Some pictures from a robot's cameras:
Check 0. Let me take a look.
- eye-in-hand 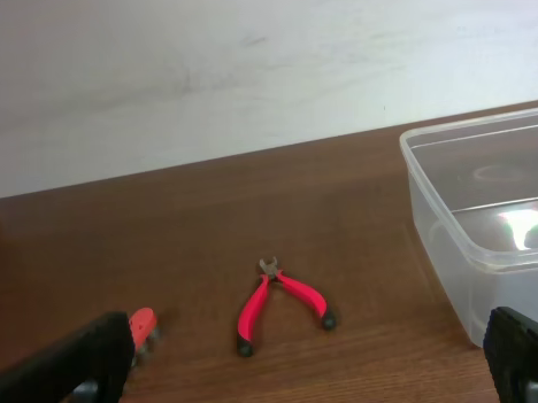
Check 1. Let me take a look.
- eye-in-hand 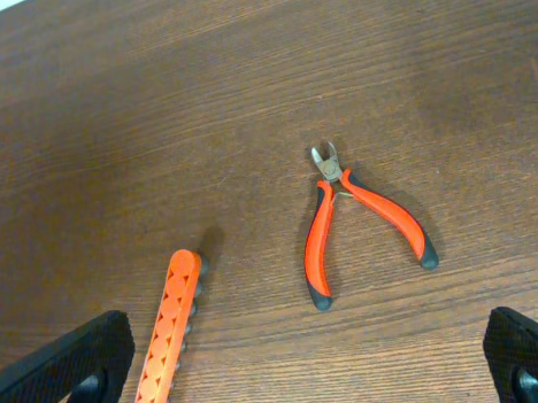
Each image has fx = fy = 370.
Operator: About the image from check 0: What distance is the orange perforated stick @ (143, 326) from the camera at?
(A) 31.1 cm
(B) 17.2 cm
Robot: (A) 31.1 cm
